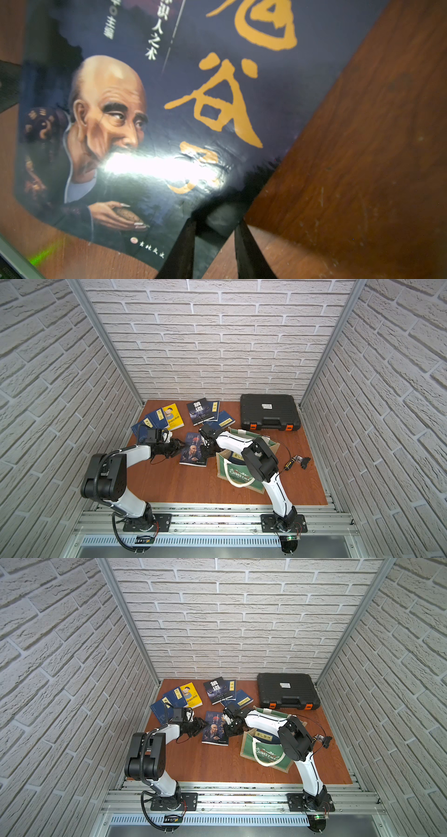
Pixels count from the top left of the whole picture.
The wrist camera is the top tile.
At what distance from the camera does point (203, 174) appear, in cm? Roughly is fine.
9cm
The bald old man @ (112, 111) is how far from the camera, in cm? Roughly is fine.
9cm
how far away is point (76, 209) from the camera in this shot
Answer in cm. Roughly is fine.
12cm
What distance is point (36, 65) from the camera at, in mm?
94mm
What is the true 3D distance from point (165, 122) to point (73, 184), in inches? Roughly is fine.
4in
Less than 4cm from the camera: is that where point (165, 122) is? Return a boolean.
False
